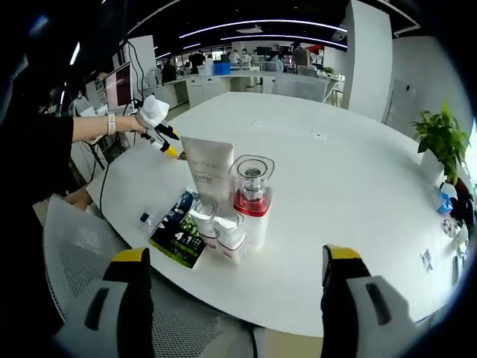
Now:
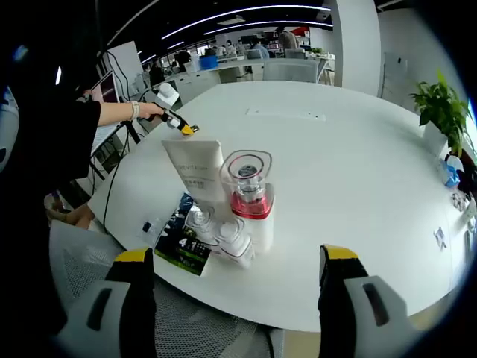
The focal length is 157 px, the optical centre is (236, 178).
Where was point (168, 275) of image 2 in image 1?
[161, 266]
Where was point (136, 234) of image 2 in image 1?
[133, 223]
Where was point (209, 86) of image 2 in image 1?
[218, 92]
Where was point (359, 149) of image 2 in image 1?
[355, 170]
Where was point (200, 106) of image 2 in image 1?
[208, 110]
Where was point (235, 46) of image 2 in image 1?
[250, 55]
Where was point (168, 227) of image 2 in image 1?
[166, 220]
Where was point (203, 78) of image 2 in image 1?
[214, 83]
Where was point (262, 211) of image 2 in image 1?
[260, 209]
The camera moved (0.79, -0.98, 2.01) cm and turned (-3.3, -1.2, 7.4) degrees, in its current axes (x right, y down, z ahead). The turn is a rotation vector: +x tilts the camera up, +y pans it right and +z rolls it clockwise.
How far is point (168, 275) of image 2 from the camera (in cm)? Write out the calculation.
In image 1: (161, 266)
Lens distortion: too large to triangulate
Estimated depth ≈ 21.2 cm
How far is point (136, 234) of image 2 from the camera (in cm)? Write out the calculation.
In image 1: (133, 223)
Lens distortion: too large to triangulate
Estimated depth ≈ 27.7 cm
